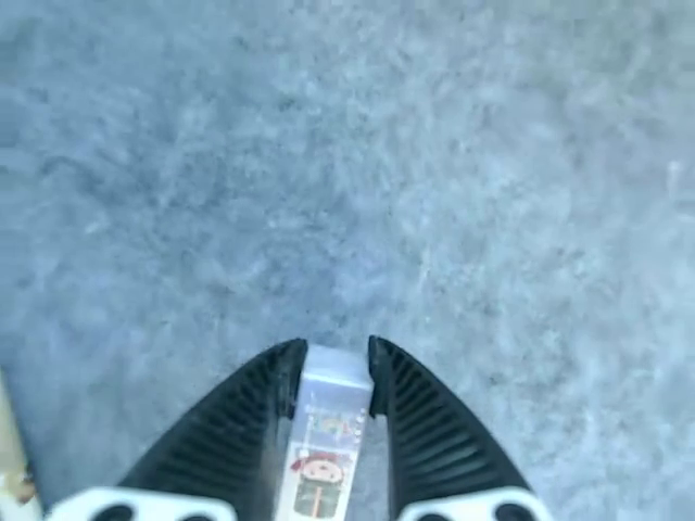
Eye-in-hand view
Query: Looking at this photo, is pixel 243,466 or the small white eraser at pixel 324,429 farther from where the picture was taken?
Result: The small white eraser at pixel 324,429 is further away.
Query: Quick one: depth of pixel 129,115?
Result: 141mm.
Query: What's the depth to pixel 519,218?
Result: The depth is 143mm.
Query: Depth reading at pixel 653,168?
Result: 141mm, roughly.
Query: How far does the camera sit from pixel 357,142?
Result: Somewhere near 141mm.
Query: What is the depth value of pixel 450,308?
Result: Roughly 147mm.
